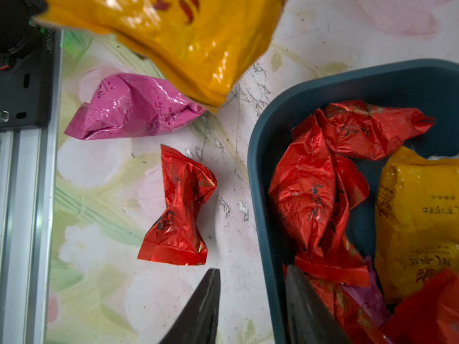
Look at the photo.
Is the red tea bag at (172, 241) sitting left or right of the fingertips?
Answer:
Looks like left.
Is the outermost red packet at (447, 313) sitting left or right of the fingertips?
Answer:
Looks like right.
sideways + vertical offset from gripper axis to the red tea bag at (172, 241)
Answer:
Move 6.7 centimeters left and 3.6 centimeters down.
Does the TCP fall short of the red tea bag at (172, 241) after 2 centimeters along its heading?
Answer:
yes
